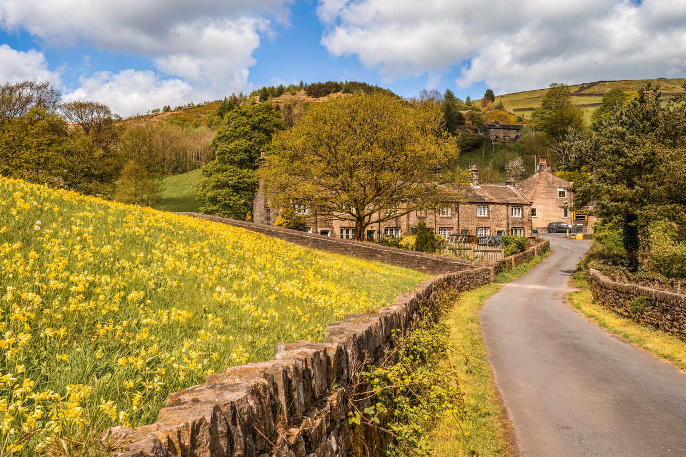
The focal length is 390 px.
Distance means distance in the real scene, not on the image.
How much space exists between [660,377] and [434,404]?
20.7ft

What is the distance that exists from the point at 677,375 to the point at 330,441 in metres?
9.54

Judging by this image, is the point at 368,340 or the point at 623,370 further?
the point at 623,370

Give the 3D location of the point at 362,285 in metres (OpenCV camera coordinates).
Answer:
(0.58, 1.73, 11.67)

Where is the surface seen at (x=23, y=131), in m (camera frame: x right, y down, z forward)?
(-31.73, -9.69, 38.56)

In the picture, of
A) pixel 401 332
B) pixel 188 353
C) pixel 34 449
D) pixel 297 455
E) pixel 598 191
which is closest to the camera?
pixel 34 449

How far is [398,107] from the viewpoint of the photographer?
3102 centimetres

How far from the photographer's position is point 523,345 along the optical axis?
11.9 meters

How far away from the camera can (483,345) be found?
1177 cm

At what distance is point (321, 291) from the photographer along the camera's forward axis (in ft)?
29.3

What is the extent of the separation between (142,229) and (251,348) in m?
5.02

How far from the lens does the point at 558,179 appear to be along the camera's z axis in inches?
2739

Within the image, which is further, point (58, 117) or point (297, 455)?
point (58, 117)

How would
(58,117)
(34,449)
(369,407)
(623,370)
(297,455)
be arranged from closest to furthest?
(34,449) < (297,455) < (369,407) < (623,370) < (58,117)

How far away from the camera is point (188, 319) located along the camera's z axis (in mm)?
5004

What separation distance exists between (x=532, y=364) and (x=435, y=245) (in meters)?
24.7

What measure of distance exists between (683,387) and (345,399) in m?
8.35

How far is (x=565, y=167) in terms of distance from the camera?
137ft

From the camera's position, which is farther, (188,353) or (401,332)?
(401,332)

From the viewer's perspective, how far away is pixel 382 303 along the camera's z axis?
347 inches

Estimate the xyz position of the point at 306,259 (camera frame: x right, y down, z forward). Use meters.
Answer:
(-1.28, 1.07, 13.63)

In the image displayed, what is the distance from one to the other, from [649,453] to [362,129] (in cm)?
2667

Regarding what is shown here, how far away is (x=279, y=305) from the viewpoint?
259 inches
